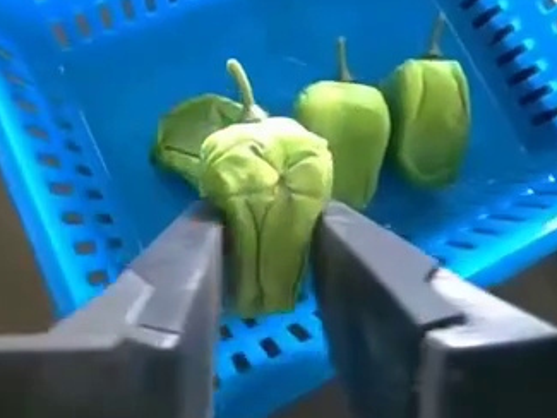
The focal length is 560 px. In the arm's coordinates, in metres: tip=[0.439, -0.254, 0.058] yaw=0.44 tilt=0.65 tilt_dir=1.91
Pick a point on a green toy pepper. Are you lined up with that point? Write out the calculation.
Green toy pepper: at (263, 187)
Spot straight below the gripper: (277, 221)
Offset right in the image: about -0.005 m
Offset up in the image: about 0.004 m
Image right, in the arm's axes = (cos(yaw), sin(yaw)) = (cos(0.44), sin(0.44)) = (0.905, 0.426)
Image up, in the arm's axes = (-sin(yaw), cos(yaw)) = (-0.426, 0.905)
Move = offset right * image right + offset up * image up = -0.005 * (0.905, 0.426) + 0.004 * (-0.426, 0.905) = (-0.006, 0.001) m
Target = tip + move = (0.439, -0.254) + (-0.006, 0.001) = (0.433, -0.253) m
Length of the move = sqrt((-0.006)^2 + 0.001^2) = 0.006 m
Lined up (within 0.02 m)? 0.006 < 0.02, so yes
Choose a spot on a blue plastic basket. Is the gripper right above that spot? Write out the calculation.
Blue plastic basket: at (76, 5)
Spot straight below the gripper: (277, 221)
Offset right in the image: about -0.049 m
Offset up in the image: about 0.061 m
Image right, in the arm's axes = (cos(yaw), sin(yaw)) = (cos(0.44), sin(0.44)) = (0.905, 0.426)
Image up, in the arm's axes = (-sin(yaw), cos(yaw)) = (-0.426, 0.905)
Move = offset right * image right + offset up * image up = -0.049 * (0.905, 0.426) + 0.061 * (-0.426, 0.905) = (-0.070, 0.034) m
Target = tip + move = (0.439, -0.254) + (-0.070, 0.034) = (0.369, -0.220) m
Length of the move = sqrt((-0.070)^2 + 0.034^2) = 0.078 m
Lined up (within 0.02 m)? 0.078 >= 0.02, so no
